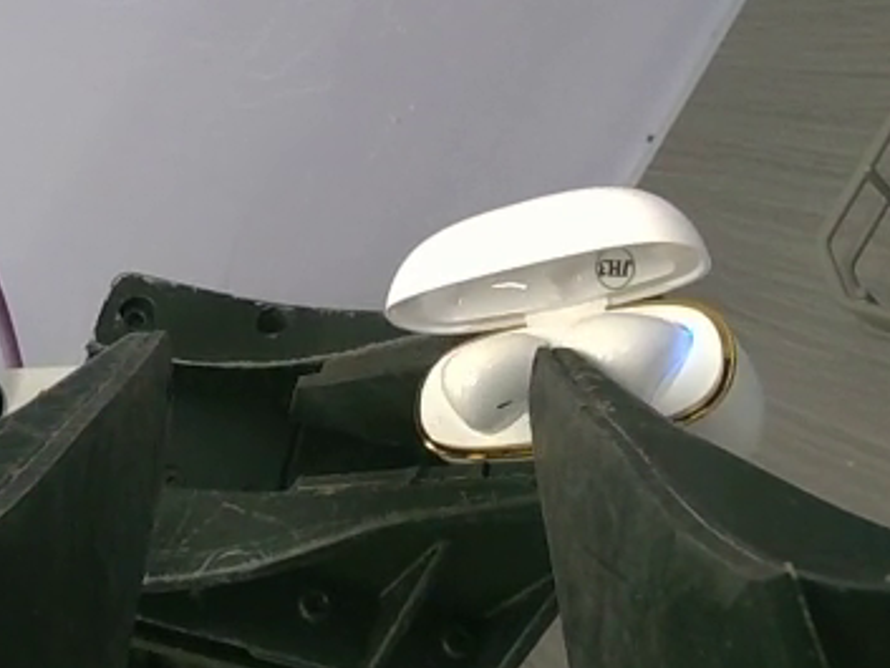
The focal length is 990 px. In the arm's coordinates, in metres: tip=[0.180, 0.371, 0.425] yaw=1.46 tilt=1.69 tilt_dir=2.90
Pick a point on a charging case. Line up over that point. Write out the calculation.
Charging case: at (558, 258)
Going straight down, the gripper lands at: (456, 443)
Offset right in the picture: about 0.034 m
Offset up in the picture: about 0.006 m
Picture right, in the arm's axes = (cos(yaw), sin(yaw)) = (cos(1.46), sin(1.46)) = (0.111, 0.994)
Picture up, in the arm's axes = (-sin(yaw), cos(yaw)) = (-0.994, 0.111)
Move = offset right * picture right + offset up * picture up = 0.034 * (0.111, 0.994) + 0.006 * (-0.994, 0.111) = (-0.002, 0.034) m
Goal = tip + move = (0.180, 0.371) + (-0.002, 0.034) = (0.178, 0.405) m
Length of the move = sqrt((-0.002)^2 + 0.034^2) = 0.034 m
Lined up before the move (within 0.02 m)? 0.034 >= 0.02, so no
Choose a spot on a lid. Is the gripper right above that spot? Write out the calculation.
Lid: at (608, 245)
Going straight down, the gripper lands at: (456, 443)
Offset right in the picture: about 0.041 m
Offset up in the picture: about 0.006 m
Picture right, in the arm's axes = (cos(yaw), sin(yaw)) = (cos(1.46), sin(1.46)) = (0.111, 0.994)
Picture up, in the arm's axes = (-sin(yaw), cos(yaw)) = (-0.994, 0.111)
Move = offset right * picture right + offset up * picture up = 0.041 * (0.111, 0.994) + 0.006 * (-0.994, 0.111) = (-0.001, 0.041) m
Goal = tip + move = (0.180, 0.371) + (-0.001, 0.041) = (0.179, 0.412) m
Length of the move = sqrt((-0.001)^2 + 0.041^2) = 0.041 m
Lined up (within 0.02 m)? 0.041 >= 0.02, so no
